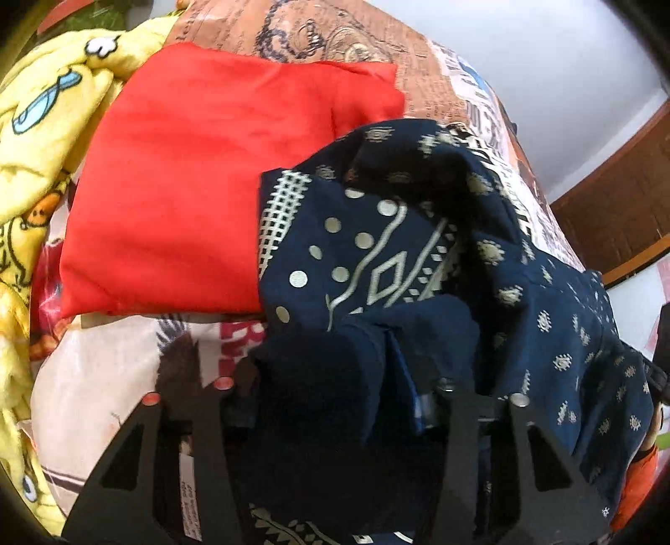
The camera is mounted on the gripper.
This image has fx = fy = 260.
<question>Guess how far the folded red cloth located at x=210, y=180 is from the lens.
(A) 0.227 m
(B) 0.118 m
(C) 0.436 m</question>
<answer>B</answer>
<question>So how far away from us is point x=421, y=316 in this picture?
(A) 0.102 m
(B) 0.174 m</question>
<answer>A</answer>
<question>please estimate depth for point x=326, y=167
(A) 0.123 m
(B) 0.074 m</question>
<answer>A</answer>
